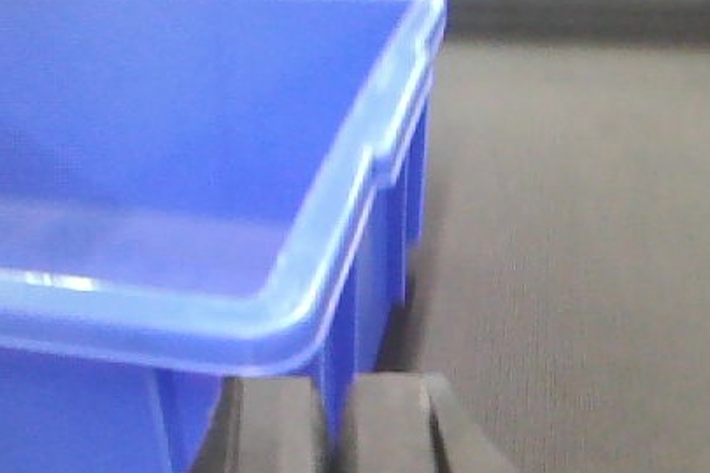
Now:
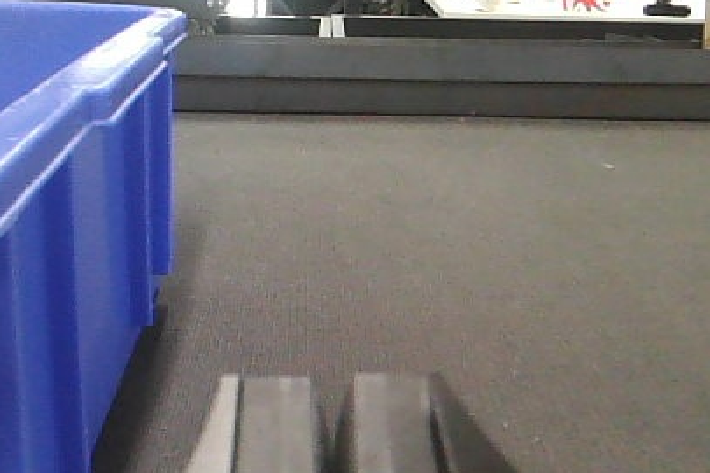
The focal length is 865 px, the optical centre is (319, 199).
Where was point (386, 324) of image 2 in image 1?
[628, 313]
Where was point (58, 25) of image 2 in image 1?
[329, 13]
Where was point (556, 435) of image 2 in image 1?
out of view
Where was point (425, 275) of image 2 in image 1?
[671, 256]
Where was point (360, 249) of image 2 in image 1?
[604, 219]
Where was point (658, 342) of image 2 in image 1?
out of view
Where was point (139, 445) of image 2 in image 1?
hidden
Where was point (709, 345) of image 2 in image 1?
out of view
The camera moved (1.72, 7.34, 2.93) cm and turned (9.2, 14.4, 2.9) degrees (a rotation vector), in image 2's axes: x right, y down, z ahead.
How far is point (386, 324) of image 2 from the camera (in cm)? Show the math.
Match in image 1: (628, 313)
Lens distortion: small
Corrected for the turn = (628, 313) rotated by (-9.2, -14.4, -2.9) degrees = (413, 438)
Shift in y = 438 − 324 = 114 px
Pixels from centre = 438 − 199 = 239 px
Depth = (focal length × move down − pixels from centre × move ahead) / shift = (865 × 7.34 − 239 × 2.93) / 114 = (6349.1 − 700.27) / 114 = 5648.83 / 114 = 49.6 cm
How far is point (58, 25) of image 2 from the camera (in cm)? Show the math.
Match in image 1: (329, 13)
Lens distortion: small
Corrected for the turn = (329, 13) rotated by (-9.2, -14.4, -2.9) degrees = (103, 157)
Shift in y = 157 − 25 = 132 px
Pixels from centre = 157 − 199 = -42 px
Depth = (focal length × move down − pixels from centre × move ahead) / shift = (865 × 7.34 − (-42) × 2.93) / 132 = (6349.1 − (-123.06)) / 132 = 6472.16 / 132 = 49.0 cm
